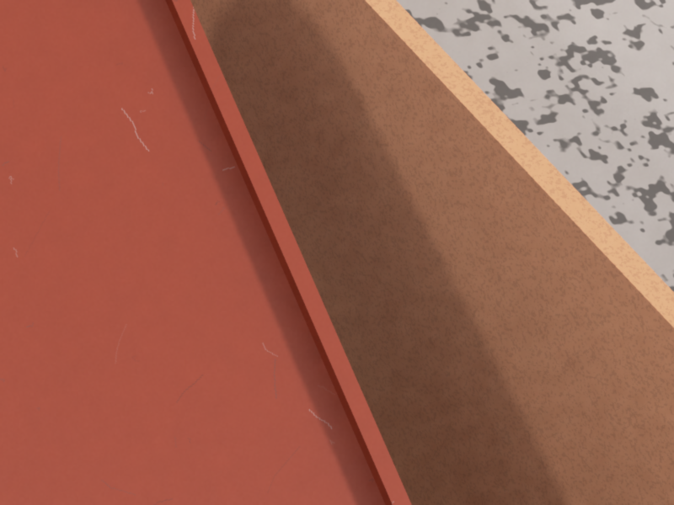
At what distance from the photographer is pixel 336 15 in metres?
0.49

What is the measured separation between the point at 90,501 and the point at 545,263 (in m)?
0.11

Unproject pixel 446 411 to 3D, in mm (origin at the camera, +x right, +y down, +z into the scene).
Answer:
(26, 37, 519)

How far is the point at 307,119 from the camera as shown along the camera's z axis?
20.47 inches

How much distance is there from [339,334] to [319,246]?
0.02 meters

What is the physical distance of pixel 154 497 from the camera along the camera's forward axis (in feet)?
1.42

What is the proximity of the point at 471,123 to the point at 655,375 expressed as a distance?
2.61 inches

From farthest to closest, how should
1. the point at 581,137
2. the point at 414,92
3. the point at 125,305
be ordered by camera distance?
1. the point at 581,137
2. the point at 414,92
3. the point at 125,305

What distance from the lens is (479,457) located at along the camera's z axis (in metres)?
0.51

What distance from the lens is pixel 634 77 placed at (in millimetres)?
811

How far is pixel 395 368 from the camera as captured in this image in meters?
0.53

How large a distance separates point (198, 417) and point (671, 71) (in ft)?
1.38

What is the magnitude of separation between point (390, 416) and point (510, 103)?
0.889 feet

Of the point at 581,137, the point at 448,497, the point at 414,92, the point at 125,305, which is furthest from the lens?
the point at 581,137

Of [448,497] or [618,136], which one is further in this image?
[618,136]

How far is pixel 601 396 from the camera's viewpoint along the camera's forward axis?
46.8 cm

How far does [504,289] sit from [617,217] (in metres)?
0.29

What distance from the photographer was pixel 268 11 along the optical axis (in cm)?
51.6

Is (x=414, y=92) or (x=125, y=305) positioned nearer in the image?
(x=125, y=305)

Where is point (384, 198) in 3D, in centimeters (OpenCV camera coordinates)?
(1.1, -1.2, 50.6)

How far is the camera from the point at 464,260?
0.49 metres

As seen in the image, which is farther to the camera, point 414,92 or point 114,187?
point 414,92

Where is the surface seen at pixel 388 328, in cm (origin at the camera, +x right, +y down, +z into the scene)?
(1.2, 1.8, 52.5)
